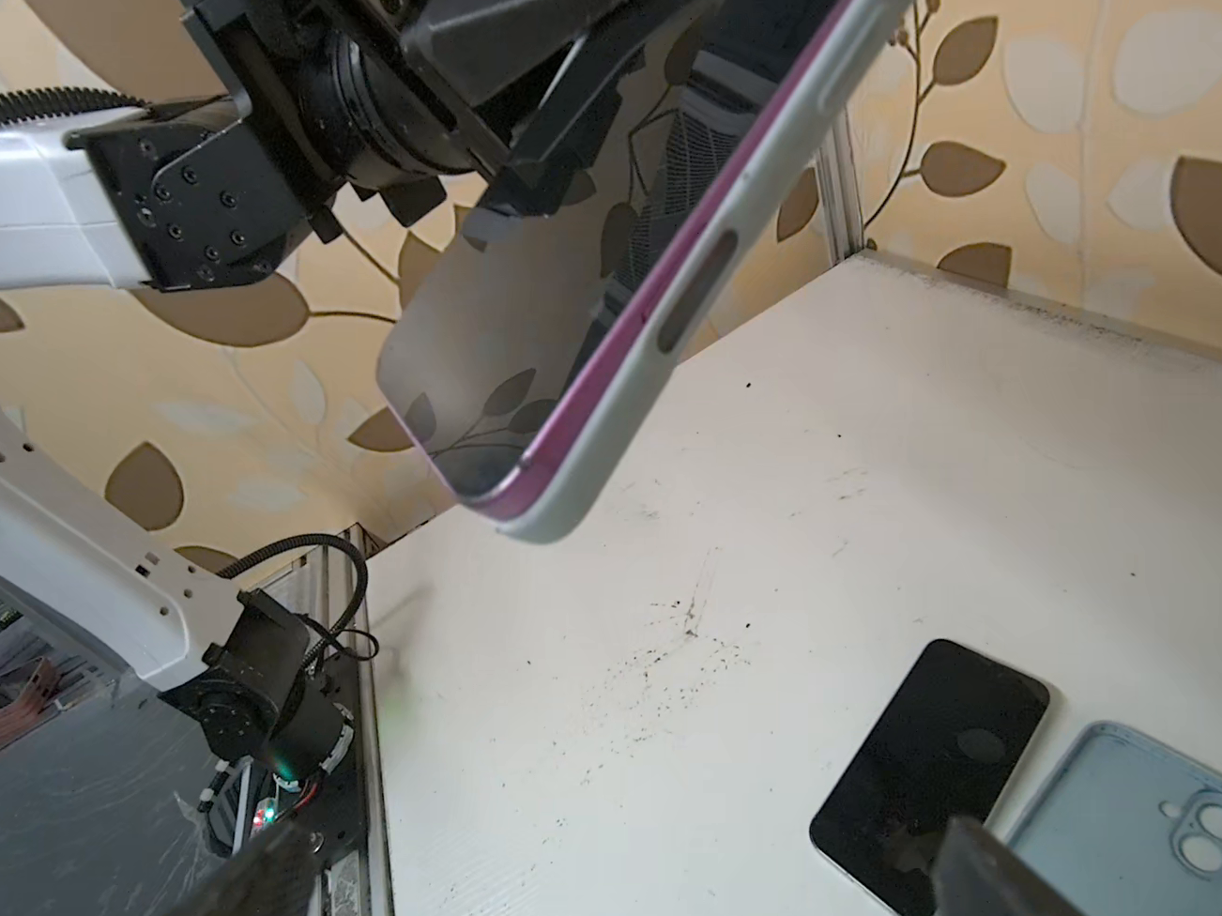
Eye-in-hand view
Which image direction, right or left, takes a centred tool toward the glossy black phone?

right

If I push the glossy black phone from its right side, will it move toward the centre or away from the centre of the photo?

toward the centre

